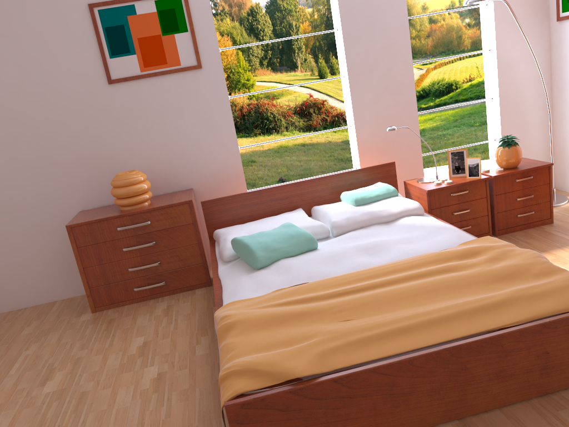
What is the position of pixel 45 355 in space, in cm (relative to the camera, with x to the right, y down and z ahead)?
(-137, 81, 281)

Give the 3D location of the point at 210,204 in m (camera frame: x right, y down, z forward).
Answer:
(-0.52, -0.06, 3.42)

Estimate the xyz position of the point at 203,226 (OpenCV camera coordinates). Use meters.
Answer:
(-0.61, 0.10, 3.71)

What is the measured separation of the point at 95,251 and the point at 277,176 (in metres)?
2.96

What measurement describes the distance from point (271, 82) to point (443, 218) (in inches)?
119

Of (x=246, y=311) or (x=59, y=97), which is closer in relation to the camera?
(x=246, y=311)

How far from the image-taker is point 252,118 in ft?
18.5

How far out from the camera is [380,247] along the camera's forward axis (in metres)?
2.66

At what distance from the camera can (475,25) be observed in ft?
17.8

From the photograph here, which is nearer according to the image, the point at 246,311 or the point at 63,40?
the point at 246,311

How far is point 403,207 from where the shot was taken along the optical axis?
10.1ft

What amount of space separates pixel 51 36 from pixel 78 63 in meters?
0.22

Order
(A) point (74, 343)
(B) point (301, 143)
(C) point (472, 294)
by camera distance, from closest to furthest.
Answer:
1. (C) point (472, 294)
2. (A) point (74, 343)
3. (B) point (301, 143)

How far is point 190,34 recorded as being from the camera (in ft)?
11.1

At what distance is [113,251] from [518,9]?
136 inches

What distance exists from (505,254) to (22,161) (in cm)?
307

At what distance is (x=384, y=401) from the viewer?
5.53 ft

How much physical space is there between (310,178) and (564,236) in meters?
1.79

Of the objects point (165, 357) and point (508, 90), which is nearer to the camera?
point (165, 357)

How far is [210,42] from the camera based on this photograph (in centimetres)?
342

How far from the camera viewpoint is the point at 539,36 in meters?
3.82

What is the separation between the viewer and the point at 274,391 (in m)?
1.61

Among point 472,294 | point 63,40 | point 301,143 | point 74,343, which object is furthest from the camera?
point 301,143
